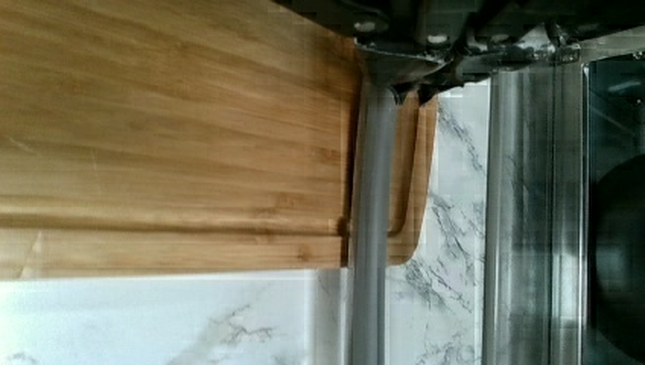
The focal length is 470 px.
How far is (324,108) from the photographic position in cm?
20.8

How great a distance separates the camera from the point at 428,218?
291 mm

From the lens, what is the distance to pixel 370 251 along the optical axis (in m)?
0.205

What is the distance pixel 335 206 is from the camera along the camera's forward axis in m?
0.212

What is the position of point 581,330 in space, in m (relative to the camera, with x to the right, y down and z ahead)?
(0.169, 0.102, 0.315)

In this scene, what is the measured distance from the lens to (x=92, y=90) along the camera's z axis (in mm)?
146

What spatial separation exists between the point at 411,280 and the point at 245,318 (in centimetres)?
11.3

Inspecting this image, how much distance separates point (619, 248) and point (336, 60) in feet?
0.764

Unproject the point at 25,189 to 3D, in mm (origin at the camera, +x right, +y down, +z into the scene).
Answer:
(-87, 3, 135)

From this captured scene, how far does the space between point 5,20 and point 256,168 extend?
9.1 centimetres

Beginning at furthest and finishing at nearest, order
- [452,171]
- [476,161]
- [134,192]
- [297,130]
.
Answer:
1. [476,161]
2. [452,171]
3. [297,130]
4. [134,192]

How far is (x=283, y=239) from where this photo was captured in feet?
0.631

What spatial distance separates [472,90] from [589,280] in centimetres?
15.2

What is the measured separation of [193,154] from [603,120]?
0.361 meters

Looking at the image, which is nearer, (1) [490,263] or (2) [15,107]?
(2) [15,107]

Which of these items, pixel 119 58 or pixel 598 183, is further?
pixel 598 183

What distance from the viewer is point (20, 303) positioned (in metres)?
0.147

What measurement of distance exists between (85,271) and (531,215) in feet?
0.958

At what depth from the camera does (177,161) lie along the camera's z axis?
163 mm

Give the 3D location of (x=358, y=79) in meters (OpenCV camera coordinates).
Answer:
(0.014, -0.046, 0.223)

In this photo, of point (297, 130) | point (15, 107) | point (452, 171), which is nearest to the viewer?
point (15, 107)

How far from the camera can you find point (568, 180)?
1.075ft

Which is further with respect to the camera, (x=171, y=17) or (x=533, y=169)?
(x=533, y=169)
